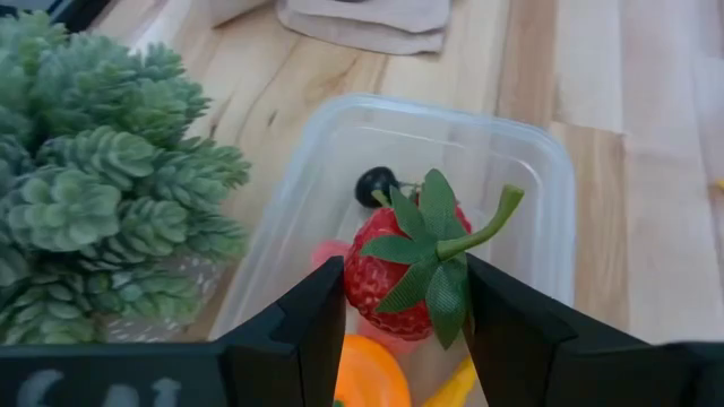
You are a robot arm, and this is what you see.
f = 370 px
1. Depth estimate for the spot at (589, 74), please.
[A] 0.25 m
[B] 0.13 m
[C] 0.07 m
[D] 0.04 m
A
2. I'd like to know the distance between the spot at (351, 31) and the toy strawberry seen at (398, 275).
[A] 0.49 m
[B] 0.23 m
B
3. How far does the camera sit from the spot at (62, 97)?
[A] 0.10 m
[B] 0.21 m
A
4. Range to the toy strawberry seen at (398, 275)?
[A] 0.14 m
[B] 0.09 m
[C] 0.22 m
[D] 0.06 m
B
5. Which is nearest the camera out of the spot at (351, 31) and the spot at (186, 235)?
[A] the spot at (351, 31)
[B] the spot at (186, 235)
B
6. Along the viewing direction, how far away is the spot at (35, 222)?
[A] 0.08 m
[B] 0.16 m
A
